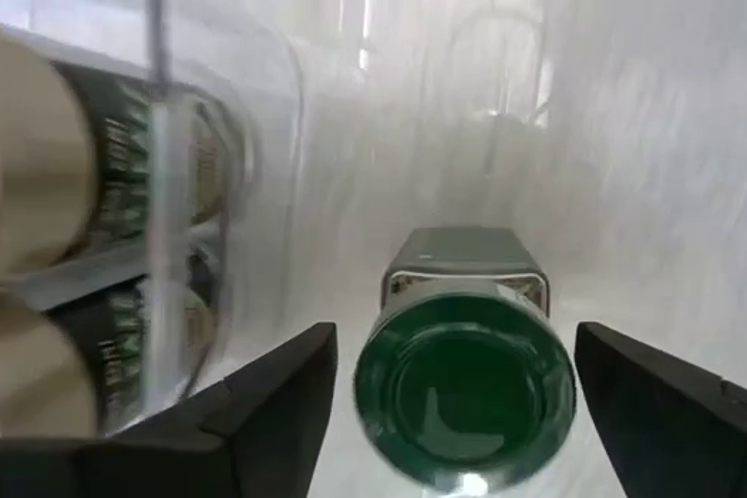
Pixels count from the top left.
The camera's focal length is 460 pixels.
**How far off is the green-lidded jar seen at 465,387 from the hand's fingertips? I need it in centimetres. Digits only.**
2.0

